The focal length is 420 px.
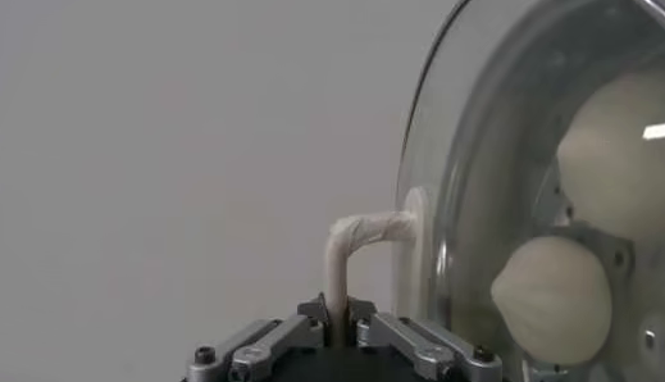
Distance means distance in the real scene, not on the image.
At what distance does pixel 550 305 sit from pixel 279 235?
0.972 feet

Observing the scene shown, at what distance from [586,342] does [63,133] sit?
505 millimetres

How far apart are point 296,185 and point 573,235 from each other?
0.281m

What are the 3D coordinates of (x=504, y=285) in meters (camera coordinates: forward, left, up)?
(0.260, -0.104, -0.057)

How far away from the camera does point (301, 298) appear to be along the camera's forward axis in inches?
18.57

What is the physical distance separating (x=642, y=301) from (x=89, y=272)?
48.9cm

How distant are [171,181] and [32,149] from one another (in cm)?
15.5

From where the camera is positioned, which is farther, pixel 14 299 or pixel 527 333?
pixel 14 299

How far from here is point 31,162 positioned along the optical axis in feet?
1.454

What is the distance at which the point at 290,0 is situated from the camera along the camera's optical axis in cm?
47.9

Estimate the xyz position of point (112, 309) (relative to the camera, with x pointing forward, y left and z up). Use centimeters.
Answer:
(45.4, 24.8, -13.3)

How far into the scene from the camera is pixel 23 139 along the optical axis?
0.443 meters

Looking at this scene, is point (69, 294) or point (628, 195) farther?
point (69, 294)

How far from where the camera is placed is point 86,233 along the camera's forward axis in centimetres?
45.0

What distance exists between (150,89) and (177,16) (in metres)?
0.087

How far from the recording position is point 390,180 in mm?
480

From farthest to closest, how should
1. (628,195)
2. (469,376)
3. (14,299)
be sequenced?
1. (14,299)
2. (628,195)
3. (469,376)

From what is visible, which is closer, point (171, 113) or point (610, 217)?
point (610, 217)

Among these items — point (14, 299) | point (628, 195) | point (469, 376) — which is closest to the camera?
point (469, 376)

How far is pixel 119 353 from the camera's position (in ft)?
1.497

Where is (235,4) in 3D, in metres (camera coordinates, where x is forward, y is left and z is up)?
(0.473, 0.109, 0.208)

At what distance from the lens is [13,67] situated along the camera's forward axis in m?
0.443

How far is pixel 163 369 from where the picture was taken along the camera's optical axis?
461 millimetres
